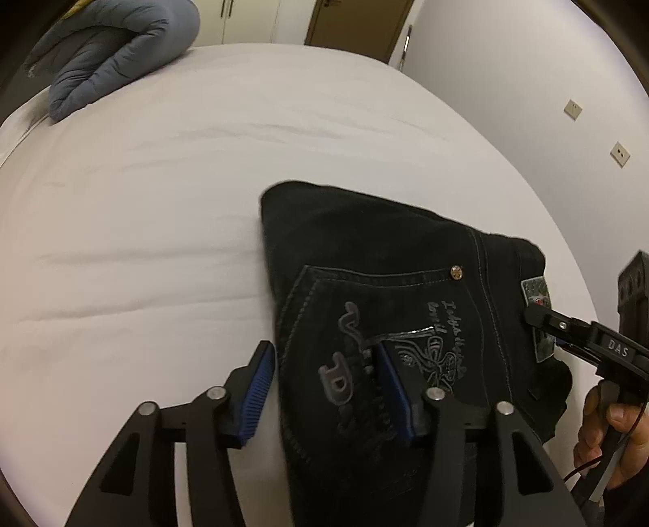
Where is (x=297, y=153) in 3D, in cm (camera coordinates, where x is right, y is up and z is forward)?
(-3.2, 14.0, 25.4)

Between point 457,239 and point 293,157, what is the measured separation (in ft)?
0.612

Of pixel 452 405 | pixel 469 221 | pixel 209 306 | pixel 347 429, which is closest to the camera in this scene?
pixel 452 405

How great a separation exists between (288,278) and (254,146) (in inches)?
7.63

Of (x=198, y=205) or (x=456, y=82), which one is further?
(x=456, y=82)

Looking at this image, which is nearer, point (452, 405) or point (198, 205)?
point (452, 405)

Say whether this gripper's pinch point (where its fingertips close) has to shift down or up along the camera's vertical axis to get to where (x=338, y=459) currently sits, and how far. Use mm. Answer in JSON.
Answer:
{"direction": "down", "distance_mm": 55}

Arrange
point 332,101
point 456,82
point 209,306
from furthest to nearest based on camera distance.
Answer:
point 456,82 → point 332,101 → point 209,306

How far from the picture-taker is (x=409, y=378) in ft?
0.290

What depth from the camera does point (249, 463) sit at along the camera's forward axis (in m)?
0.107

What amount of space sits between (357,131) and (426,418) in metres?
0.354

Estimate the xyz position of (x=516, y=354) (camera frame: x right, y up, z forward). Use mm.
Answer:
(163, -64, 161)

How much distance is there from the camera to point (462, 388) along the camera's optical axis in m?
0.137

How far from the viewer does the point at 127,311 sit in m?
0.134

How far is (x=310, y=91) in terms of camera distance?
1.257ft

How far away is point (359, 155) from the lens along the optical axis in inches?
10.88

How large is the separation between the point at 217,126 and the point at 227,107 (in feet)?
0.240

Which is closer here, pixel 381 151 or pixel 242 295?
pixel 242 295

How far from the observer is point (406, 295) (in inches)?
6.01

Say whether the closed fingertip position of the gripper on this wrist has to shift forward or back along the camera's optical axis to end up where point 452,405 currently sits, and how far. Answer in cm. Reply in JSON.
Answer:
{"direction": "back", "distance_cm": 6.1}

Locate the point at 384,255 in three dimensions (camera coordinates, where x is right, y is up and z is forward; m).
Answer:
(0.039, 0.016, 0.164)

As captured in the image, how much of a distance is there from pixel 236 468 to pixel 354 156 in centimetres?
31.3

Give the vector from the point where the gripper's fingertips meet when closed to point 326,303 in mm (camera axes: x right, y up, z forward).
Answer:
(1, 22, 6)

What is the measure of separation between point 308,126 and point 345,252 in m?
0.236

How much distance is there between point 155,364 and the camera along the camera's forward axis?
0.123m

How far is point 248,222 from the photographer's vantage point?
193 millimetres

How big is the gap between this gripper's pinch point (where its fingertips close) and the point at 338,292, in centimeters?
3.0
